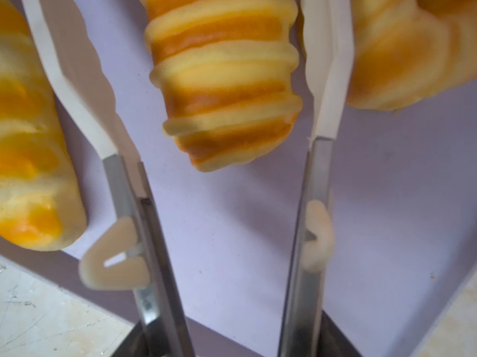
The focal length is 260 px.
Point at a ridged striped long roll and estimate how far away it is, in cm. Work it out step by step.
Location: (221, 9)
Edges: (154, 64), (298, 57)
Size in the image = sqrt((298 - 154)^2 + (64 - 57)^2) = 144 px
True size ≈ 5.7 cm
Depth = focal length * true size / size in the image = 260 * 5.7 / 144 = 10.3 cm
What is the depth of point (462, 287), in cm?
15.6
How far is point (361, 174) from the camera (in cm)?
14.9
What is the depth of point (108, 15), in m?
0.131
